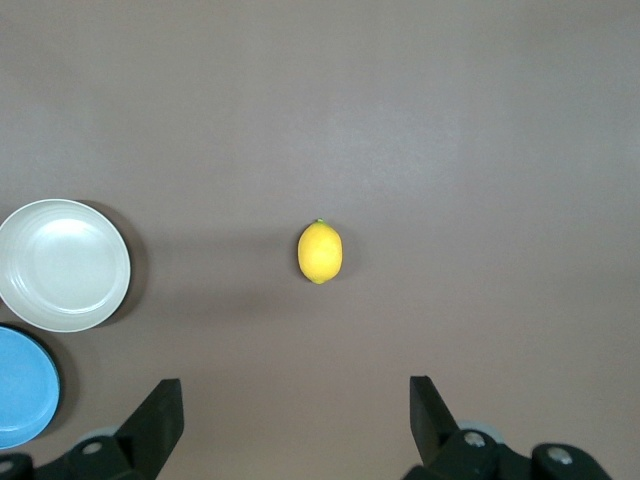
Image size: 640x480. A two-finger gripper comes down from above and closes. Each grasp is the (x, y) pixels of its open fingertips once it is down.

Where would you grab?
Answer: [[291, 251], [347, 251]]

